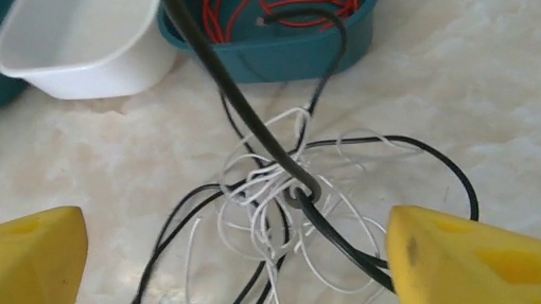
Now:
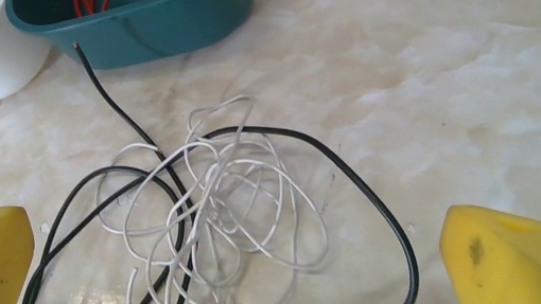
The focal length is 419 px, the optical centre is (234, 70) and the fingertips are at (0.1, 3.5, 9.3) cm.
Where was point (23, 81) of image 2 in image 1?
[153, 81]
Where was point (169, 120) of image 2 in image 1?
[286, 138]
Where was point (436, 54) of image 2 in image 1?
out of view
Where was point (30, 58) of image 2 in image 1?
[163, 63]
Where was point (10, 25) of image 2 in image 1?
[159, 35]
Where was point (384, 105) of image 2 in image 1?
[494, 158]
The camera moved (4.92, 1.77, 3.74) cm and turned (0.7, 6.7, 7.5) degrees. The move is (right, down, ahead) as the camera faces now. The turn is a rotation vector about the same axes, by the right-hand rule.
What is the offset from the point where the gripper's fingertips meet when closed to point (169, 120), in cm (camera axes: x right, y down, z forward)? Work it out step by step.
Same point in image 1: (286, 138)
Lens distortion: small
Without the rotation = (286, 138) rotated by (-0.7, -6.7, -7.5) degrees = (246, 138)
Parallax in x = 246 - 169 = 77 px
Pixels from centre = 246 - 234 = 12 px
Depth = (focal length * move right - pixels from centre * move ahead) / parallax = (419 * 4.92 - 12 * 3.74) / 77 = (2061.48 - 44.88) / 77 = 2016.6 / 77 = 26.2 cm
Right of the camera = (x - centre x) * depth / focal length = (169 - 234) * 26.2 / 419 = -4.1 cm
Down from the camera = (y - centre y) * depth / focal length = (120 - 70) * 26.2 / 419 = 3.1 cm
Offset = (right, down, depth) - fingertips = (-4.1, 3.1, 26.2) - (0.1, 3.5, 9.3) = (-4.2, -0.4, 16.9) cm
Between the fingers? no
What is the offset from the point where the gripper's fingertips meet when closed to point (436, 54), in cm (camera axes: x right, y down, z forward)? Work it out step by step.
Same point in image 1: out of view, so can't triangulate
Depth ≈ 23.0 cm
Right of the camera = (x - centre x) * depth / focal length = (436 - 234) * 23.0 / 419 = 11.1 cm
Down from the camera = (y - centre y) * depth / focal length = (54 - 70) * 23.0 / 419 = -0.9 cm
Offset = (right, down, depth) - fingertips = (11.1, -0.9, 23.0) - (0.1, 3.5, 9.3) = (11.0, -4.4, 13.7) cm
Between the fingers? no
